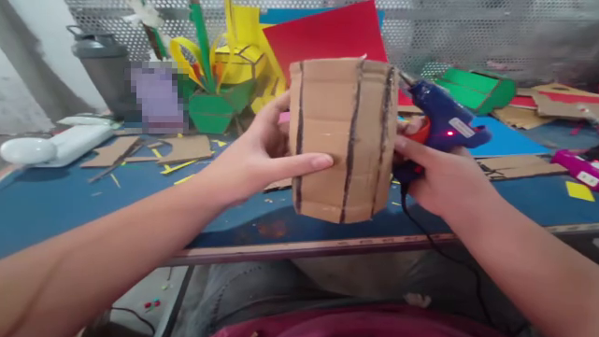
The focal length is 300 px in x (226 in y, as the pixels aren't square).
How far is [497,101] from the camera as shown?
60.5 cm

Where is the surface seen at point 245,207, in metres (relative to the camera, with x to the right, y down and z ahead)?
(-0.065, 0.062, 0.375)

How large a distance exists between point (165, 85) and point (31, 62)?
2.196m

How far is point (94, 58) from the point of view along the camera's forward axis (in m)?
0.605

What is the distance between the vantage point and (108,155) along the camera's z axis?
1.642 ft

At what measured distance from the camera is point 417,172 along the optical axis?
11.55 inches

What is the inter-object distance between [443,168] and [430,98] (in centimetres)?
8.7

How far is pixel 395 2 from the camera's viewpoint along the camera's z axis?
1.927 meters

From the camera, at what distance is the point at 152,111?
56.0 centimetres

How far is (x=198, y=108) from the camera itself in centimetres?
53.9

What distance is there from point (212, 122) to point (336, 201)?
15.06 inches

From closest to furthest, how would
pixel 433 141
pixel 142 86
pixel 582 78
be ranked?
pixel 433 141 → pixel 142 86 → pixel 582 78

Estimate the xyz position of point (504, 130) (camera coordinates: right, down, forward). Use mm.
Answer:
(406, -100, 560)

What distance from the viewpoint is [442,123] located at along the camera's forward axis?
0.891 ft

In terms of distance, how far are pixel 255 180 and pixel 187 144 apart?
32.4 centimetres

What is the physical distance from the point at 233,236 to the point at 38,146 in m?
0.351

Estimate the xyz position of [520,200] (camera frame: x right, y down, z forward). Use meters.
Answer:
(0.291, 0.055, 0.378)

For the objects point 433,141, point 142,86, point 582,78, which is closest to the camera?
point 433,141

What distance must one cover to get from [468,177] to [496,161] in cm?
23.7

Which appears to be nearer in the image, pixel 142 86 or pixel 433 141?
pixel 433 141

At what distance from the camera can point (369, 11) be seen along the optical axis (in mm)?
621

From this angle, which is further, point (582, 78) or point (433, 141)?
point (582, 78)
